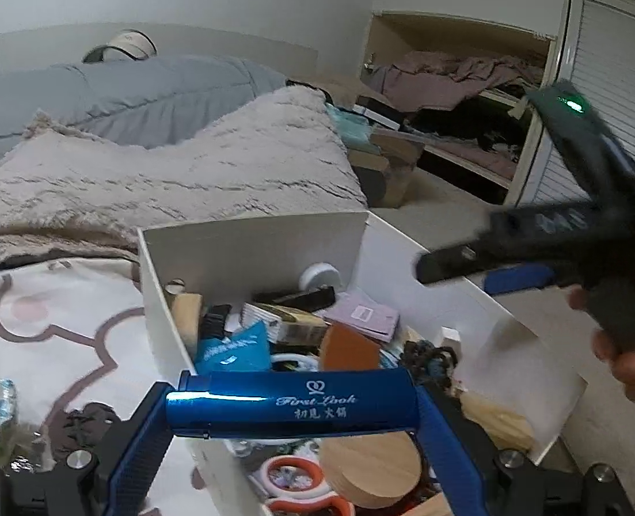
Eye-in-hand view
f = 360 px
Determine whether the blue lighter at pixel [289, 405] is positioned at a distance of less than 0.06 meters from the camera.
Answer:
No
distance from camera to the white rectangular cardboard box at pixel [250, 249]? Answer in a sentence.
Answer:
Looking through the camera, the white rectangular cardboard box at pixel [250, 249] is about 0.352 meters away.
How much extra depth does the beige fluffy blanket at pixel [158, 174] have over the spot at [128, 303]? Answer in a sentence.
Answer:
From the viewpoint, the beige fluffy blanket at pixel [158, 174] is farther than the spot at [128, 303] by approximately 0.121 meters.
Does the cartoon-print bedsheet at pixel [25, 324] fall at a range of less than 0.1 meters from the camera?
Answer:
No
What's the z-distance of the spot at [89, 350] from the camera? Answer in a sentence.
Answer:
From the lens, the spot at [89, 350] is about 0.276 meters away.
